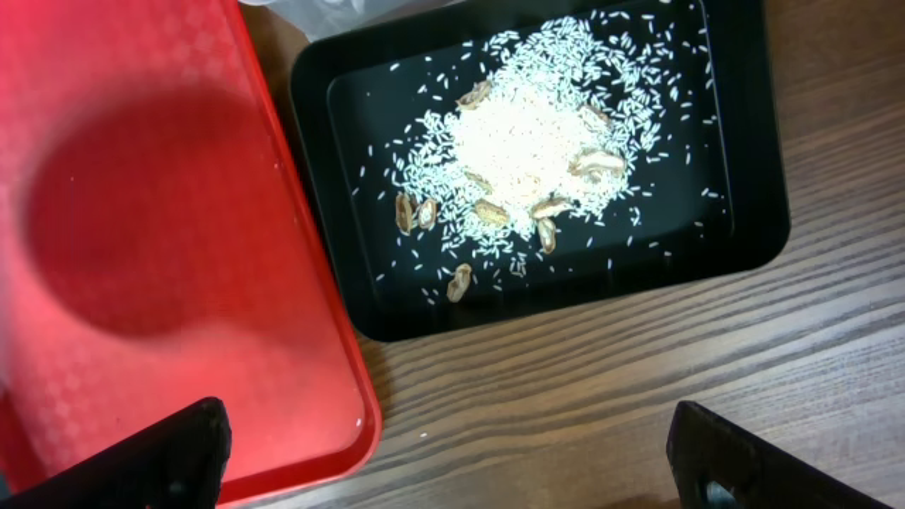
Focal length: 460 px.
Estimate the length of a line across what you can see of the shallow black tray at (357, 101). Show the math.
Real size ≈ 27.4 cm
Edge pixels: (310, 195), (773, 103)
Apparent size = √((773 - 310)² + (195 - 103)²) = 472 px
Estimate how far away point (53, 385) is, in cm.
35.1
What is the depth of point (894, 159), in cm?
29.0
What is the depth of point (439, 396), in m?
0.333
